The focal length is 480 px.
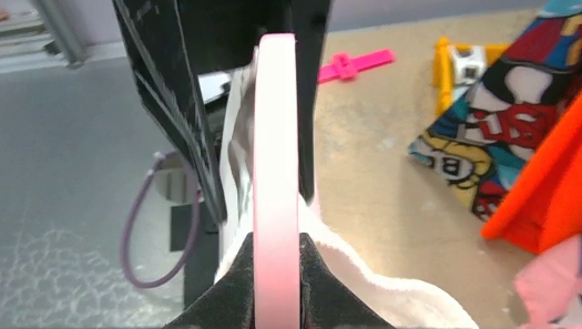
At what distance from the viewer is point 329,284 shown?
0.099 metres

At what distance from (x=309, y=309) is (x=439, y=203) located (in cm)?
55.9

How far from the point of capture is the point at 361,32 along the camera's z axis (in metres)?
0.804

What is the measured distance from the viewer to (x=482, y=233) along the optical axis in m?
0.568

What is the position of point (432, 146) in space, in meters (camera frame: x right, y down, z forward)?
(0.175, -0.021, 0.600)

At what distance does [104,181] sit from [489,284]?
51.5 centimetres

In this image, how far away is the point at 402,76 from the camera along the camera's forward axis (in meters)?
0.741

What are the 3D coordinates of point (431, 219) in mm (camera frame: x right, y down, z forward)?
(175, 70, 600)

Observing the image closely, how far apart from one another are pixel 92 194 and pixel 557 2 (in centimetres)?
57.8

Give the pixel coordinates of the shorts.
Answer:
(381, 295)

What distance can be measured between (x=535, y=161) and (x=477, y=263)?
0.533 ft

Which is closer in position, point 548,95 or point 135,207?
point 548,95

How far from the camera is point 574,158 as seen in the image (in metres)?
0.419

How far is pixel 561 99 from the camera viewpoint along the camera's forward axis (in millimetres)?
442

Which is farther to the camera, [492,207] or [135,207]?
[135,207]

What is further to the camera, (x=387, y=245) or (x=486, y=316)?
(x=387, y=245)

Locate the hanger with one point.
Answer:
[276,172]

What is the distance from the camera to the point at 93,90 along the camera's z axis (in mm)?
772

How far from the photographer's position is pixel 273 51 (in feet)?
0.329
